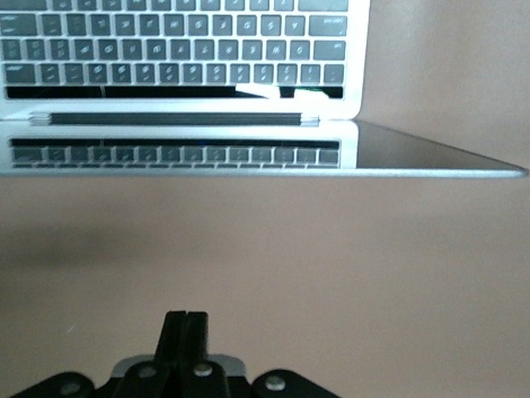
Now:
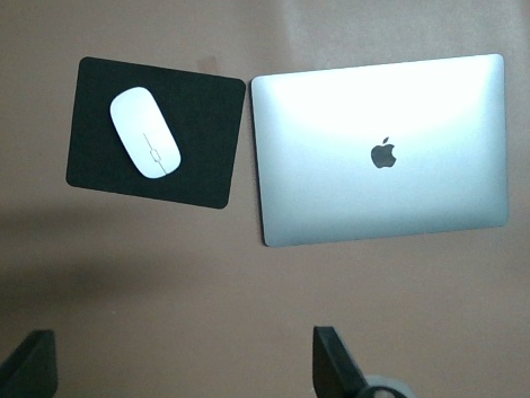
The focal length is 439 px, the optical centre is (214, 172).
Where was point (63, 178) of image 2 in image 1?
out of view
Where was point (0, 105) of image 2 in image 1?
out of view
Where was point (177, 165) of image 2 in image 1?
out of view
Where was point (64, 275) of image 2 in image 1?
out of view
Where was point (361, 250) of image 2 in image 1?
[141, 138]
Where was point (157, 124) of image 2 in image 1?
out of view
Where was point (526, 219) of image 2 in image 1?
[389, 112]
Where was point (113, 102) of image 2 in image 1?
out of view
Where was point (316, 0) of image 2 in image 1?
out of view
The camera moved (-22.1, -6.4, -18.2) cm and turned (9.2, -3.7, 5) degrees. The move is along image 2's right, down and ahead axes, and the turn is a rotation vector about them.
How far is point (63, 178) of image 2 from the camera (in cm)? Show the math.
In image 1: out of view, so can't triangulate
Depth by eye: about 54.7 cm
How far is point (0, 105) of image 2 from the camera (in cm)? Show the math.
In image 1: out of view, so can't triangulate
Depth by eye: about 54.0 cm
